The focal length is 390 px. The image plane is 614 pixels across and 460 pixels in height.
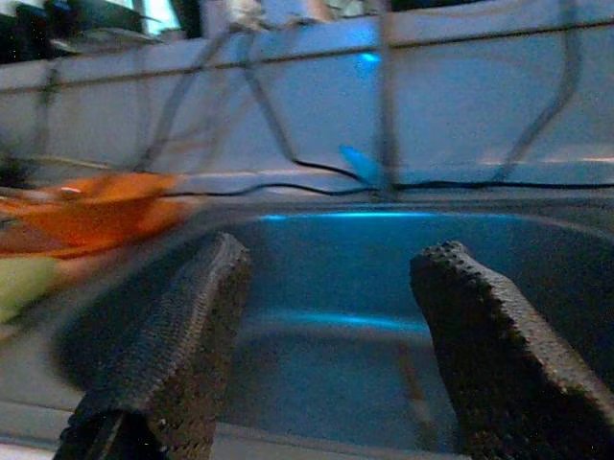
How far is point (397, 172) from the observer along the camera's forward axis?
0.550 meters

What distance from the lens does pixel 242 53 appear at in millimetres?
528

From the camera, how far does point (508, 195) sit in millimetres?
490

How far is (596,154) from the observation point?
1.600 feet

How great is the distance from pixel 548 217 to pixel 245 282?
43.0 centimetres

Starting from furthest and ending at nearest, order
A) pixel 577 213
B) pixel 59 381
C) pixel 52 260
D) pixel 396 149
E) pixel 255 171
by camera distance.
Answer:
pixel 255 171
pixel 396 149
pixel 577 213
pixel 52 260
pixel 59 381

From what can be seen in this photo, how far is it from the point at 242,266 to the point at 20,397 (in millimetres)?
200

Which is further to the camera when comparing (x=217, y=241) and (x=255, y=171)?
(x=255, y=171)

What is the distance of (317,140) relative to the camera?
21.89 inches

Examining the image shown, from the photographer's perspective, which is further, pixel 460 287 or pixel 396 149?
pixel 396 149

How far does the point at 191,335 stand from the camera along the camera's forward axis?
6.3cm

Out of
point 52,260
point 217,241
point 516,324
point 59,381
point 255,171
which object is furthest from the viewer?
point 255,171

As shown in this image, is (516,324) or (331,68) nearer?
(516,324)

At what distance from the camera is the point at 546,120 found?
48.5 cm

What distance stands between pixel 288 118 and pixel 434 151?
212 mm

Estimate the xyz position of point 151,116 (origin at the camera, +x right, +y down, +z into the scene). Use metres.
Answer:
(-0.245, -0.170, 0.602)

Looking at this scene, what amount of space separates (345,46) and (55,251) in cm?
42.0

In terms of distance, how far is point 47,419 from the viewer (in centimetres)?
19.0

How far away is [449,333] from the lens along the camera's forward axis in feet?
0.276

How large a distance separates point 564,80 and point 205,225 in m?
0.480

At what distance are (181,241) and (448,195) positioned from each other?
34.9 cm

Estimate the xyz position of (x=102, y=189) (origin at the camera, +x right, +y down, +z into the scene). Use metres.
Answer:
(-0.279, -0.048, 0.520)

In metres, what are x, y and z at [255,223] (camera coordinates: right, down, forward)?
(-0.069, -0.001, 0.515)
